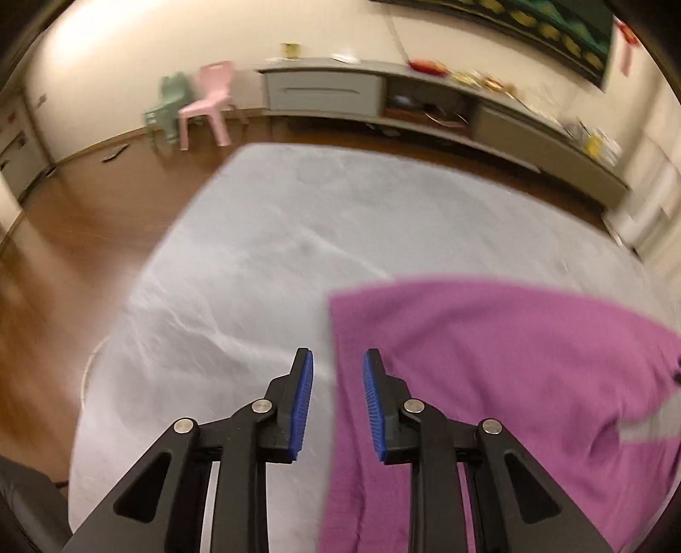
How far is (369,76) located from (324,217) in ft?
3.478

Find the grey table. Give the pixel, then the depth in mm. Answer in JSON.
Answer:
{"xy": [256, 264], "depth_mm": 263}

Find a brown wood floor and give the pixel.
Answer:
(85, 213)

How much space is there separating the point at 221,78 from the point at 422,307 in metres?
1.783

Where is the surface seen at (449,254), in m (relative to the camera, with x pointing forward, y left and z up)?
(0.271, -0.126, 0.040)

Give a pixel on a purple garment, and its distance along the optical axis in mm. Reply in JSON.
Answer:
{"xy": [511, 362], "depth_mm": 204}

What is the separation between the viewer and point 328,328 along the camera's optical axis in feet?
0.742

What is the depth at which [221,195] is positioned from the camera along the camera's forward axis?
329 mm

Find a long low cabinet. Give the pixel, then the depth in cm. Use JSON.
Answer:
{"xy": [426, 106], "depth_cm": 106.3}

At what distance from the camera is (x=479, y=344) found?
21.4cm

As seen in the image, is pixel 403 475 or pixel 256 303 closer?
pixel 403 475

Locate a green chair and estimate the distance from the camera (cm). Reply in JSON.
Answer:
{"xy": [168, 106], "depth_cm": 125.4}

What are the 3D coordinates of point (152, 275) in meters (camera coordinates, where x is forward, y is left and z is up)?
(0.257, 0.218, 0.018)

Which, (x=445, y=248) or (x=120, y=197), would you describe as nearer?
(x=445, y=248)

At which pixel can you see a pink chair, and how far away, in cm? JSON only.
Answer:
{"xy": [209, 102], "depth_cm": 116.5}

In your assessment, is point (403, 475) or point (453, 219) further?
point (453, 219)

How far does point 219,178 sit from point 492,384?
0.441 m

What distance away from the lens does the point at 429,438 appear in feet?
0.204

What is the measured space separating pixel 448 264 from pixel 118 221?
161.3 centimetres

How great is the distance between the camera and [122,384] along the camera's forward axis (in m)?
0.187

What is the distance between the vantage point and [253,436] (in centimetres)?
6.4

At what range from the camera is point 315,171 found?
13.84 inches

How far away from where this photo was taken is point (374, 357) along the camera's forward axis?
11.2 centimetres
